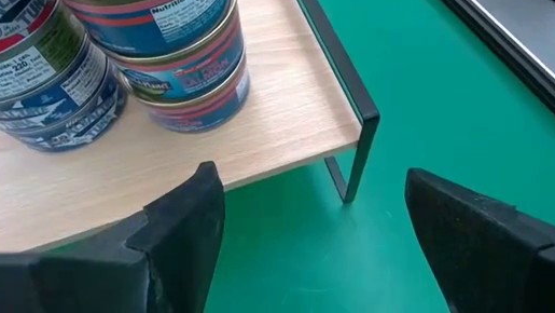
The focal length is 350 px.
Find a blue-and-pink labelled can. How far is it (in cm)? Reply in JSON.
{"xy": [171, 77], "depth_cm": 19.1}
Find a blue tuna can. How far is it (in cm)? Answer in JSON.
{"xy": [196, 114], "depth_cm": 22.9}
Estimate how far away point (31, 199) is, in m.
0.229
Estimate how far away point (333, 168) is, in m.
0.387
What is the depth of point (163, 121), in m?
0.239
